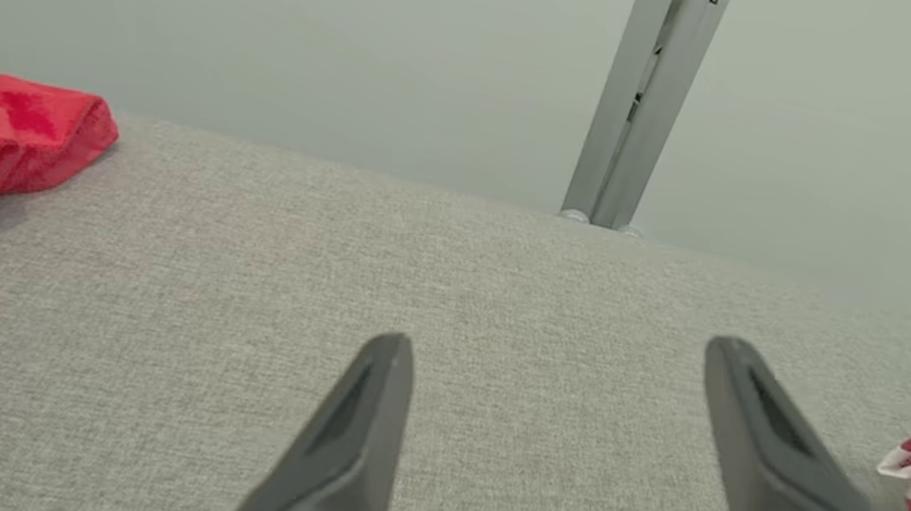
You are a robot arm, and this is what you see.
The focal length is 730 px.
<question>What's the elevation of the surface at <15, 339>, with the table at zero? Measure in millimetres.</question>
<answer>about 0 millimetres</answer>
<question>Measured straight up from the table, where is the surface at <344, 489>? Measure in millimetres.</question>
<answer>about 111 millimetres</answer>
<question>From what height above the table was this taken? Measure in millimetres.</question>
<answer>about 175 millimetres</answer>
